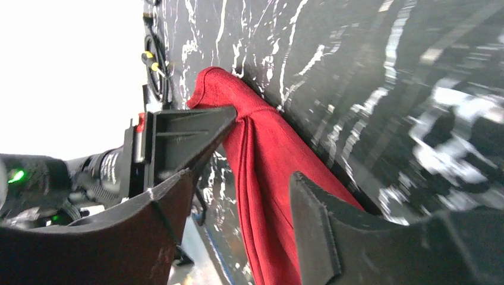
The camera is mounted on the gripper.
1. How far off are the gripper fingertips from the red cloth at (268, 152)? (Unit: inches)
Approx. 3 inches.
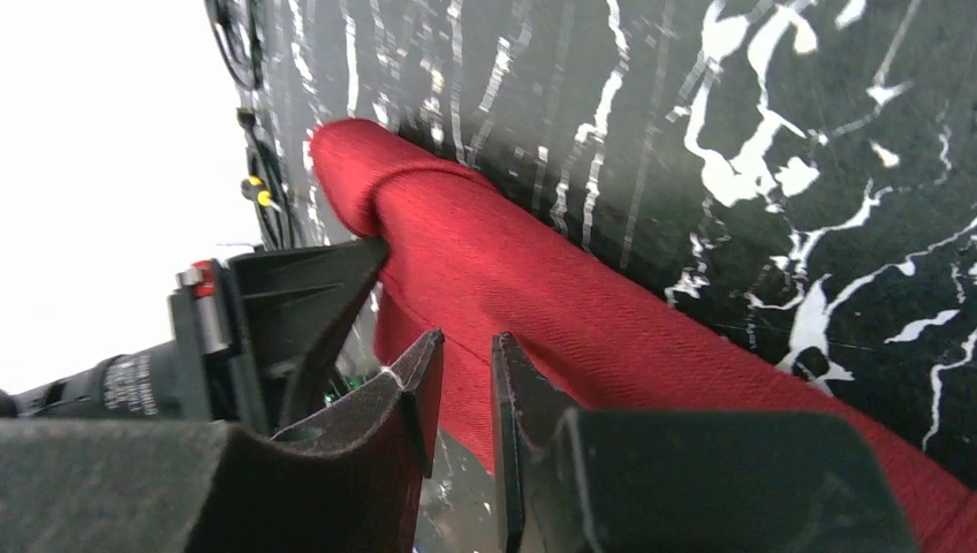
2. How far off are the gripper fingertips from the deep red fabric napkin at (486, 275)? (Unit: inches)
Approx. 1 inch.
